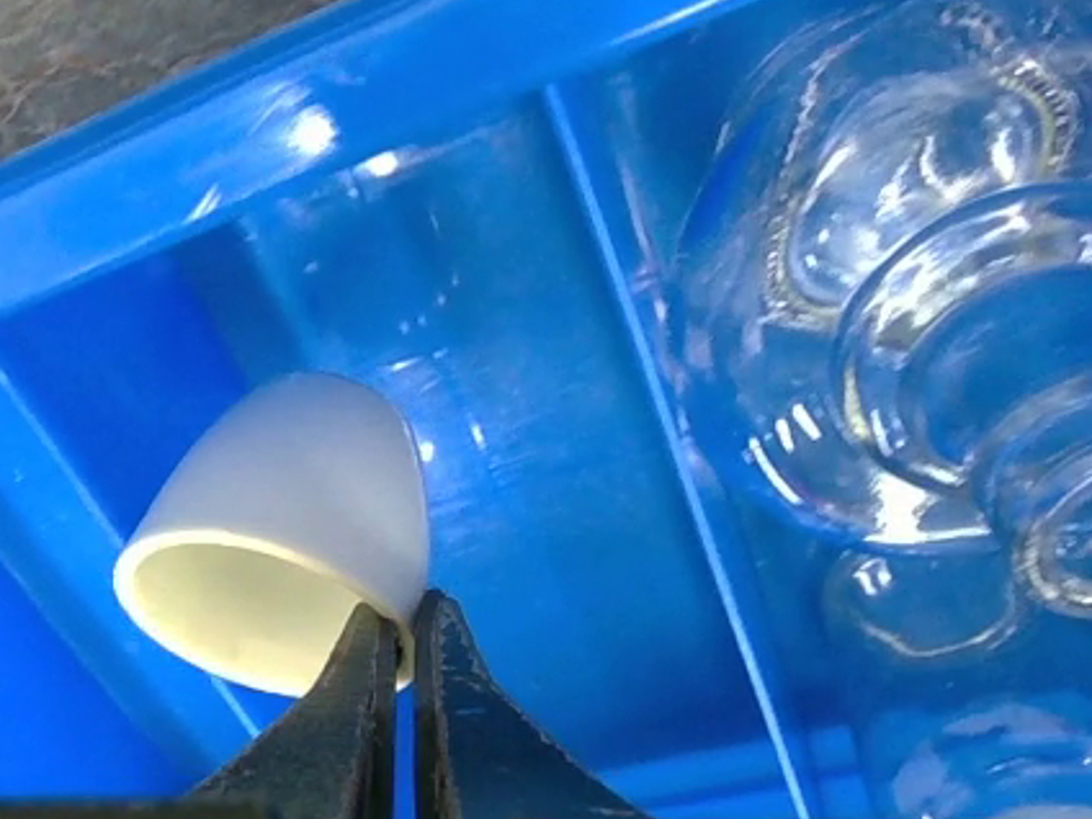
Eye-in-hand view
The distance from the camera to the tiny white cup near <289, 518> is 13 centimeters.
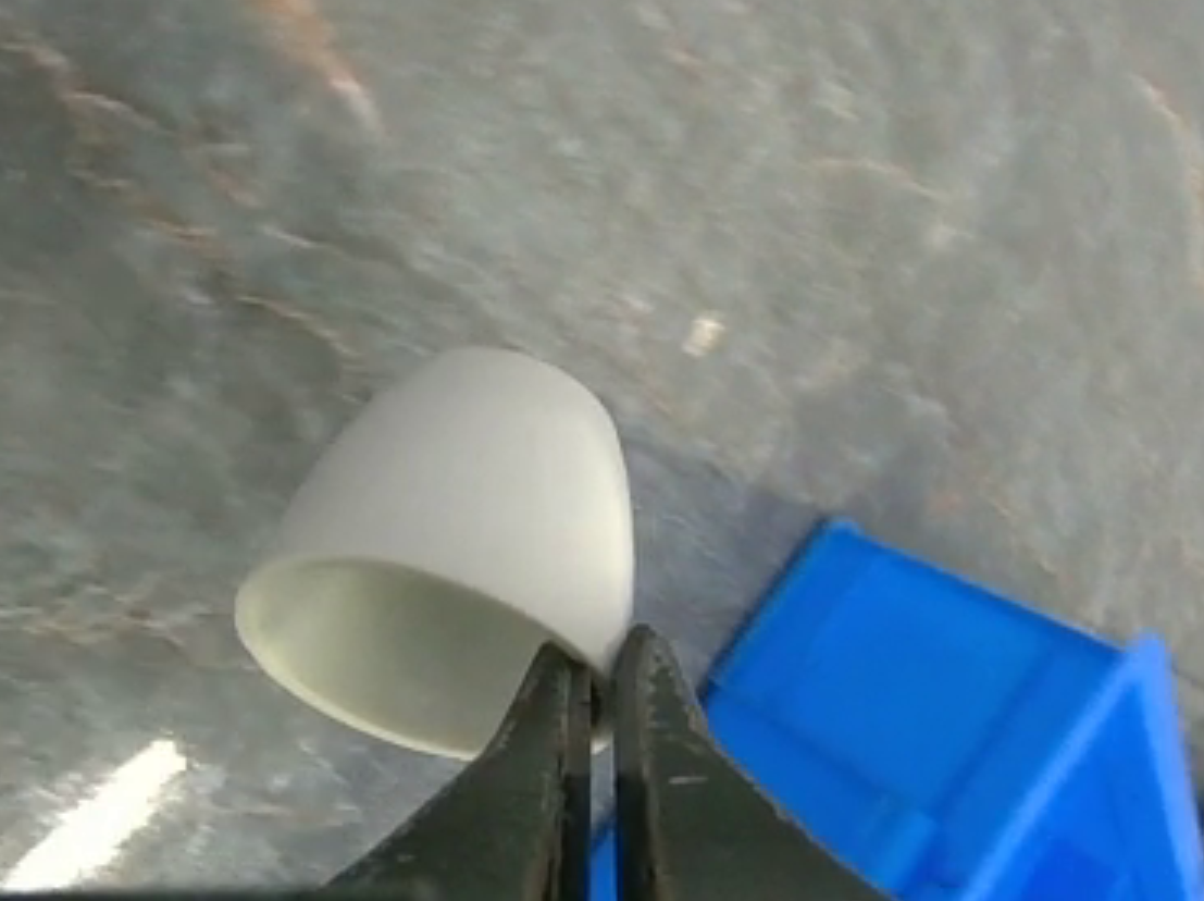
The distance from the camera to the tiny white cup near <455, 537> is 13 centimeters.
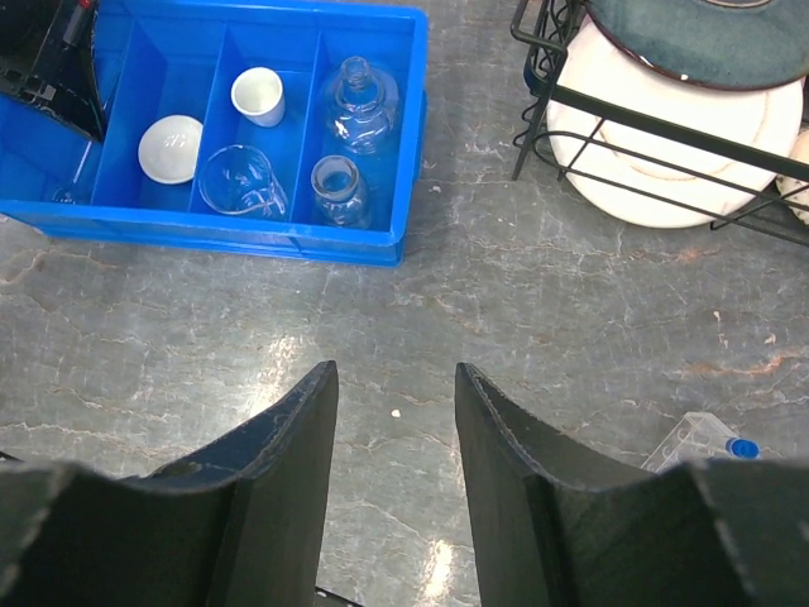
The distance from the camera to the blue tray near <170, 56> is 47 centimeters.
